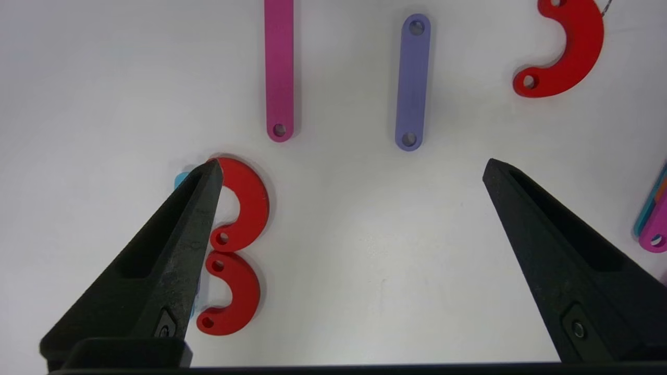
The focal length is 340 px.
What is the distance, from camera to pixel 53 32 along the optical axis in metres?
0.241

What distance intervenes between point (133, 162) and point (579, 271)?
0.275m

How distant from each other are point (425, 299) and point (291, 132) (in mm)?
162

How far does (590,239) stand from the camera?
8.3 cm

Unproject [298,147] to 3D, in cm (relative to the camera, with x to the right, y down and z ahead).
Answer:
(-2.3, -2.7, 24.2)

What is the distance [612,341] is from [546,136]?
0.649 feet

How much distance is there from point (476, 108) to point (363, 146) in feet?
0.264

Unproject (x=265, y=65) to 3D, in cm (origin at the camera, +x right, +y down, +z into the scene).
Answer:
(-4.5, -8.3, 23.4)

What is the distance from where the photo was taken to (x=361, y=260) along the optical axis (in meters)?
0.255

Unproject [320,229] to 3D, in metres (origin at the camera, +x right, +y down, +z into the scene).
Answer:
(-0.007, 0.034, 0.253)

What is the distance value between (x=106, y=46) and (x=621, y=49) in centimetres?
35.2

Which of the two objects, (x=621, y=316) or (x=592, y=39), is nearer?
(x=621, y=316)

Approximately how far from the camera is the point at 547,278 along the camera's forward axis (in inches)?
3.43

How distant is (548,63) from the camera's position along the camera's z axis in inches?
8.71

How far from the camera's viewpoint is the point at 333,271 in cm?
25.8

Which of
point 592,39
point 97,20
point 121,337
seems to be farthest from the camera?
point 97,20

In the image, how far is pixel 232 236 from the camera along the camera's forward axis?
0.250m

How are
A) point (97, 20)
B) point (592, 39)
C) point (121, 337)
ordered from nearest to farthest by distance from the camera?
point (121, 337) < point (592, 39) < point (97, 20)

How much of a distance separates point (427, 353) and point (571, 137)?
0.630 feet

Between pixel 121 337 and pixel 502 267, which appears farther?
pixel 502 267

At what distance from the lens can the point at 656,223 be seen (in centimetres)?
22.4

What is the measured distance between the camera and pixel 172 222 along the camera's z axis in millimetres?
92
